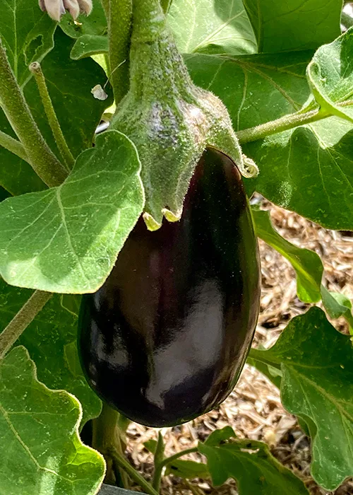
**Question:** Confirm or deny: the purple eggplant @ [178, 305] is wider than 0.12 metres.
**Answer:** no

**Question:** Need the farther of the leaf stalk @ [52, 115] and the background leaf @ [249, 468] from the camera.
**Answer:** background leaf

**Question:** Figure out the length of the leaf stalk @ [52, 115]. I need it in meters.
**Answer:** 0.058

